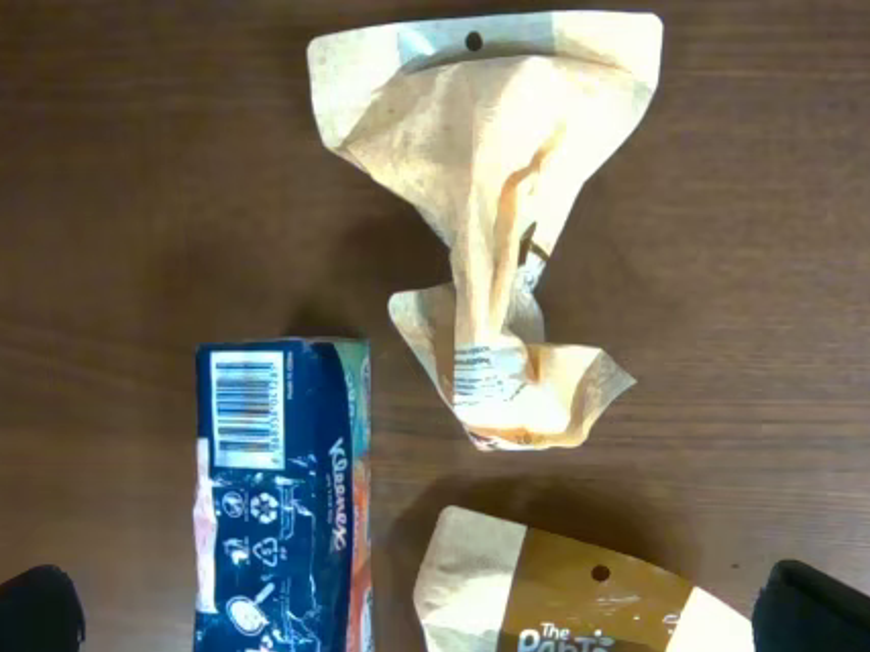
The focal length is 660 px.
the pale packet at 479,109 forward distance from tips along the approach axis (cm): 20.7
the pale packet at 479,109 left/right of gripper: right
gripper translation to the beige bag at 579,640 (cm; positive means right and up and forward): (6.1, -15.4, 12.9)
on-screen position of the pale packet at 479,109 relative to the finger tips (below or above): above
